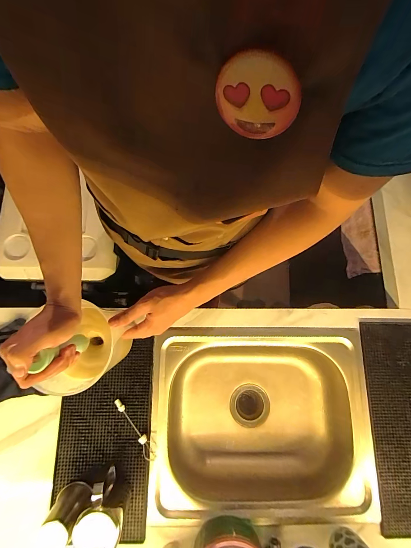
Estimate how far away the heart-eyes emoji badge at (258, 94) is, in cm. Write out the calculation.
Opposite edges: (256, 49), (257, 140)
Physical size ≈ 6.0 cm
Size in the image = √((257 - 256)² + (140 - 49)²) = 91 px
Focal length ≈ 260 px
Depth = focal length · physical size / size in the image = 260 · 6.0 / 91 = 17.1 cm
